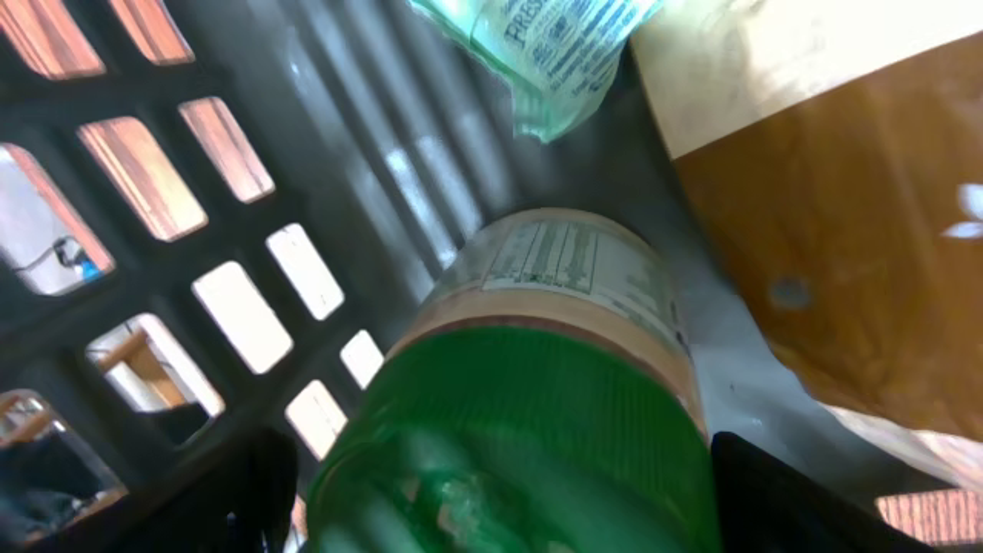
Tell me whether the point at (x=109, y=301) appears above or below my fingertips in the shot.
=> above
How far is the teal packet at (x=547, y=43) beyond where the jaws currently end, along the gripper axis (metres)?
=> 0.03
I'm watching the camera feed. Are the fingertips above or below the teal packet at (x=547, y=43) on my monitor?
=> below
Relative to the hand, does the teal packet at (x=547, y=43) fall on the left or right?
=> right
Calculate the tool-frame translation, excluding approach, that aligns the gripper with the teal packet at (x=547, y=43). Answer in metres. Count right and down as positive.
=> [0.01, -0.07]
